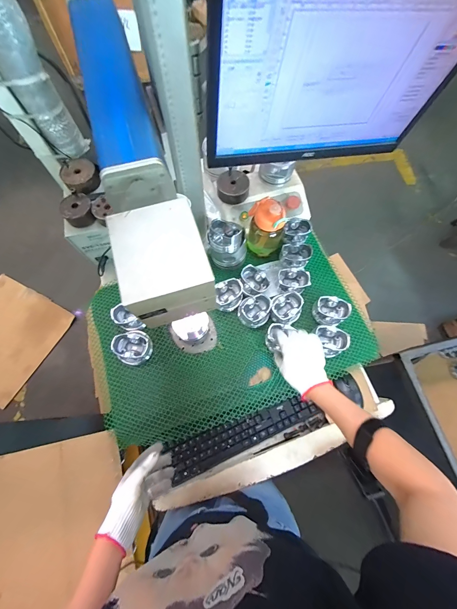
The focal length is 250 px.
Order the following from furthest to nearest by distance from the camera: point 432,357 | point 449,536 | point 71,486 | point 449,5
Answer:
point 432,357, point 71,486, point 449,5, point 449,536

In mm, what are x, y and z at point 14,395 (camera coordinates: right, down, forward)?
(-1019, 434, 1197)

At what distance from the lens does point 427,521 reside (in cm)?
27.0

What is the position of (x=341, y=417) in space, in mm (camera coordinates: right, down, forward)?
(181, 182, 405)

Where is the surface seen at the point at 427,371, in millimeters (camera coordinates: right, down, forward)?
(923, 310, 1168)

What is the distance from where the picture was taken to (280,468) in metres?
0.606

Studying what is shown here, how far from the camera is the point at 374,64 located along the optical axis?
40.4cm

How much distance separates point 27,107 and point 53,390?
1.251 meters

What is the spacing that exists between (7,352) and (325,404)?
1.566 meters

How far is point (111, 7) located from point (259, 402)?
2.831 ft

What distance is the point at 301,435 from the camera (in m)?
0.641

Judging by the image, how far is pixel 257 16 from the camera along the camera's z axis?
1.068 feet

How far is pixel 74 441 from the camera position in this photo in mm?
844

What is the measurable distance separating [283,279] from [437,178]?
6.697 feet

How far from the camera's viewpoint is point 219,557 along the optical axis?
23.7cm

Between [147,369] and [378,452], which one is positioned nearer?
[378,452]

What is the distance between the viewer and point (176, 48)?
0.344 meters

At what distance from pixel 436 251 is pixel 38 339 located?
7.772 ft

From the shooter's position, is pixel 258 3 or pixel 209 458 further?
pixel 209 458

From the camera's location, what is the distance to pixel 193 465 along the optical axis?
61.5 centimetres

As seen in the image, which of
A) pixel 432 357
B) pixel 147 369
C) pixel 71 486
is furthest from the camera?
pixel 432 357

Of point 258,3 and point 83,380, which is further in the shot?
point 83,380

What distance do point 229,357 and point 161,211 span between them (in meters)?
0.412
